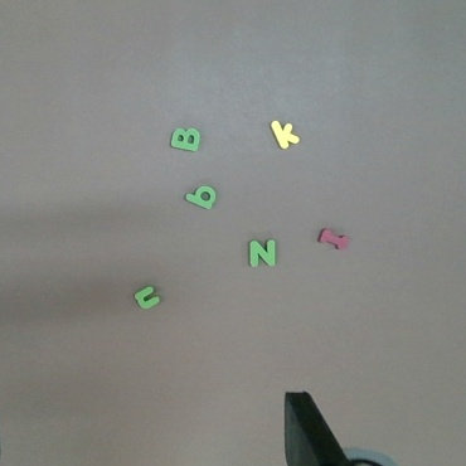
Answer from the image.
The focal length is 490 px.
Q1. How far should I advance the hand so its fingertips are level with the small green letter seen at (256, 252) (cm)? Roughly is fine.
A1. 41 cm

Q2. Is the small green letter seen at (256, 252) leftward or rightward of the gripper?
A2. Right

